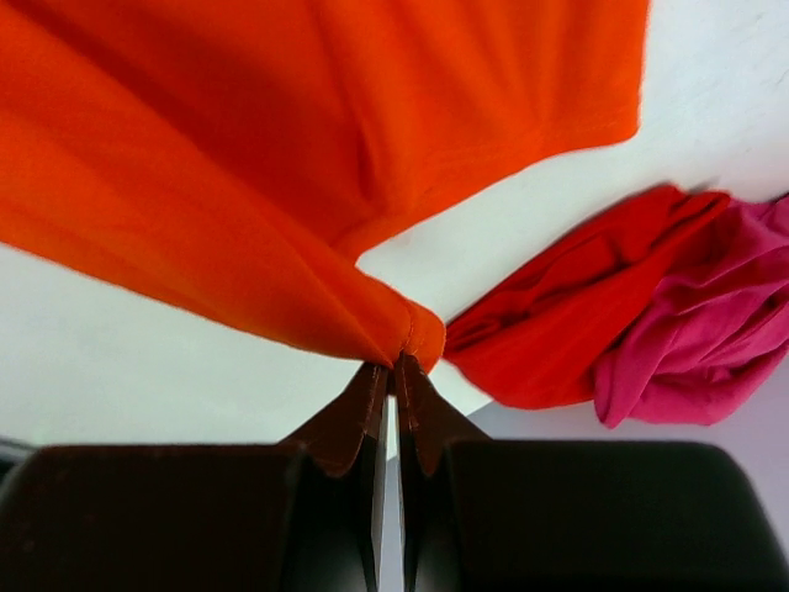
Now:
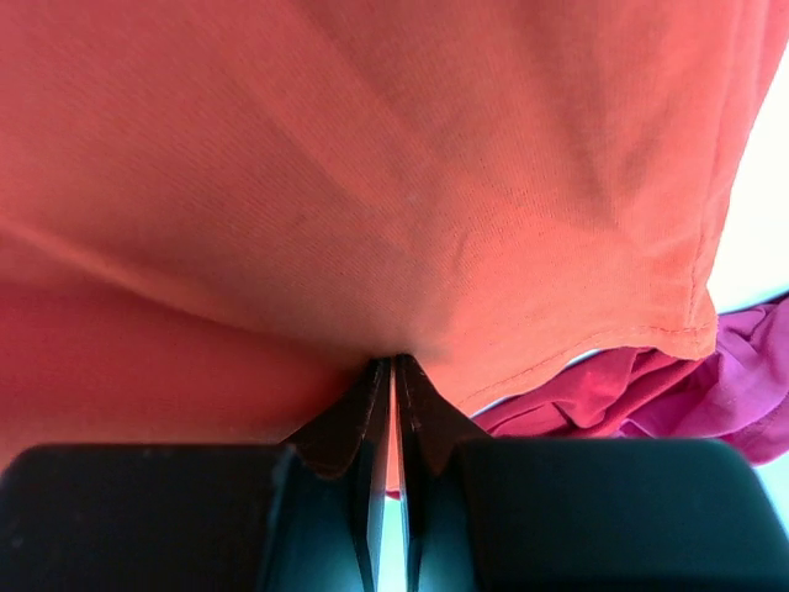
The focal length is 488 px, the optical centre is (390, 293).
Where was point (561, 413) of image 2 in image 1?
[610, 246]
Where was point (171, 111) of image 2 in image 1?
out of view
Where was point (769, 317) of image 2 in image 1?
[772, 209]
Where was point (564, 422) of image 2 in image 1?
[611, 259]
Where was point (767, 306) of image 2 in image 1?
[769, 203]
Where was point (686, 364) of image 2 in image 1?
[717, 203]
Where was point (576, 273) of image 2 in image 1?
out of view
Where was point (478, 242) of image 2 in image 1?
out of view
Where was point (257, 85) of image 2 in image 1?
out of view
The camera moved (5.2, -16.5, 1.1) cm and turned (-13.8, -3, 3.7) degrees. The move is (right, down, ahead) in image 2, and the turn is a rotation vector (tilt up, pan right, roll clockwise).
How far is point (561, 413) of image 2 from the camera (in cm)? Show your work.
In image 1: (610, 246)
Lens distortion: small
Without the rotation = (610, 246) rotated by (13.8, 3, -3.7) degrees = (648, 102)
Parallax in y = 102 - 413 = -311 px
Pixels from centre = 102 - 293 = -191 px
Depth = (focal length · move down - pixels from centre · move ahead) / parallax = (488 · (-16.5) - (-191) · 1.1) / (-311) = (-8052 - (-210.1)) / (-311) = -7841.9 / (-311) = 25.2 cm
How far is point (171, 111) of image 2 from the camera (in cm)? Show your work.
In image 1: out of view, so can't triangulate
Depth by eye ≈ 7.2 cm
